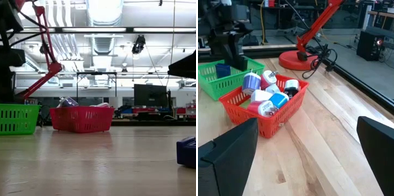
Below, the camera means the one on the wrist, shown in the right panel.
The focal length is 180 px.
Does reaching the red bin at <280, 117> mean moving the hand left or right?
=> My answer: left.
